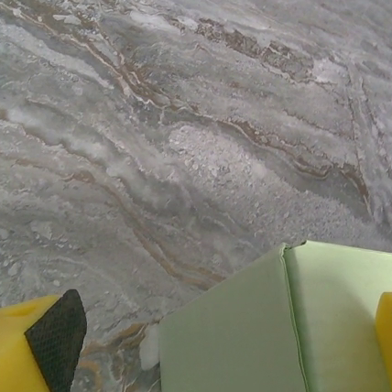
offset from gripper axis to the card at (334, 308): 2.7 centimetres right / 0.4 centimetres up.
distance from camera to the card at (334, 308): 8.9 centimetres.
